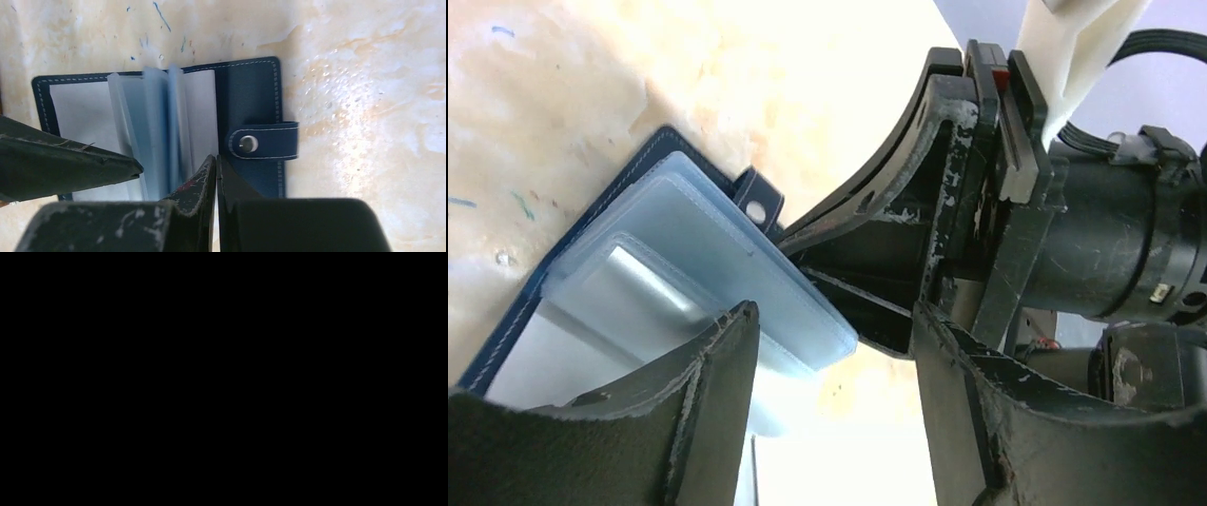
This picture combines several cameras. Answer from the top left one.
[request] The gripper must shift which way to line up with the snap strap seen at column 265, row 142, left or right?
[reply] Right.
